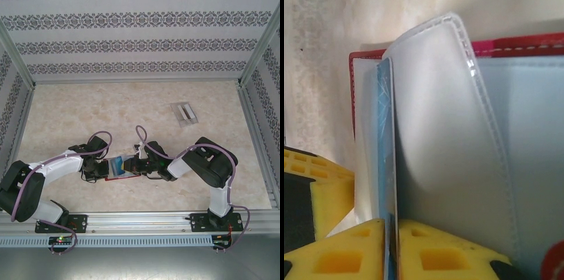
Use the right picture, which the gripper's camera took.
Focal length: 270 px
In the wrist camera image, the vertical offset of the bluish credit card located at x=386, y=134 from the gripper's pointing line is 0.023 m up.
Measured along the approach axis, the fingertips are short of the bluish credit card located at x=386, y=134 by 0.030 m.
